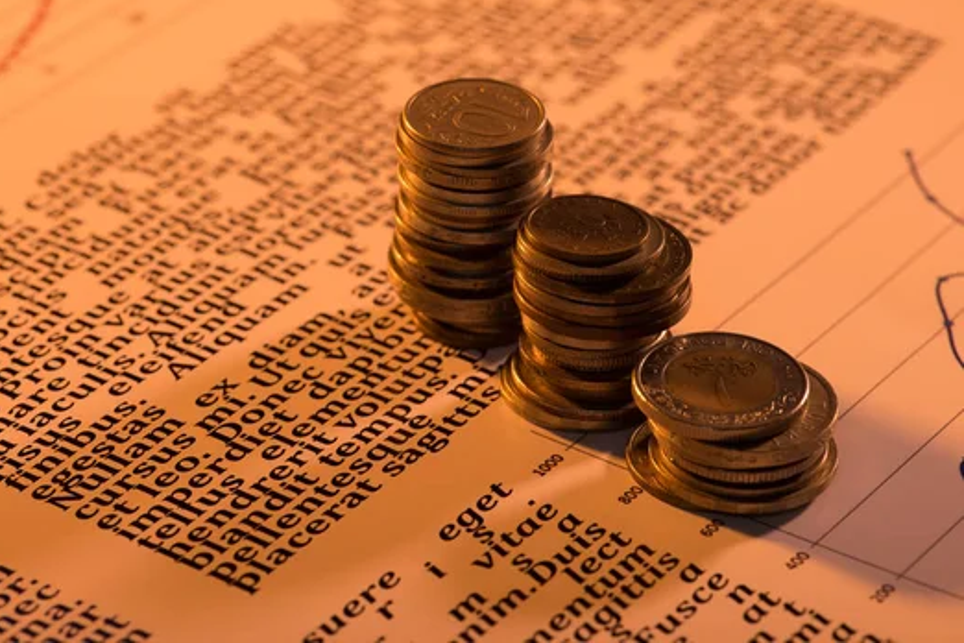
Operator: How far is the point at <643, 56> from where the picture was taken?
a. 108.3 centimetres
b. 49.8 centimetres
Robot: b
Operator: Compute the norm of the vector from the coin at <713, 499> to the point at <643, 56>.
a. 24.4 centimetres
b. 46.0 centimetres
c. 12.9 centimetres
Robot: c
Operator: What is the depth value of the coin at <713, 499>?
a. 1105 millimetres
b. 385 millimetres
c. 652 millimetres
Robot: b
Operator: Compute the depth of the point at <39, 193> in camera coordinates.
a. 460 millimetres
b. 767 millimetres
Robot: a
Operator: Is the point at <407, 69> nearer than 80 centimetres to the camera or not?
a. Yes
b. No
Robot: a
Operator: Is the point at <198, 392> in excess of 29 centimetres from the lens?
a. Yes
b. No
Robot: a
